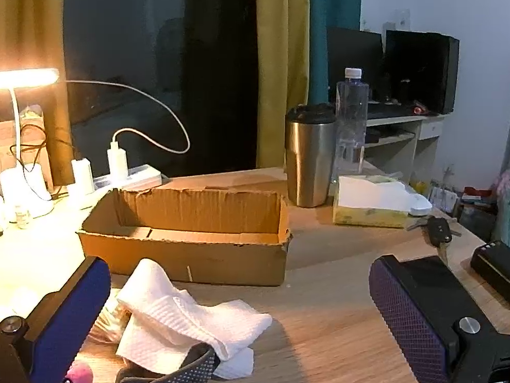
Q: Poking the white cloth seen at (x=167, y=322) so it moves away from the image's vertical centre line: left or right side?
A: right
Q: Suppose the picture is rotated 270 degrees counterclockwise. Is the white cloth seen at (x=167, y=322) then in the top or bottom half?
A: top
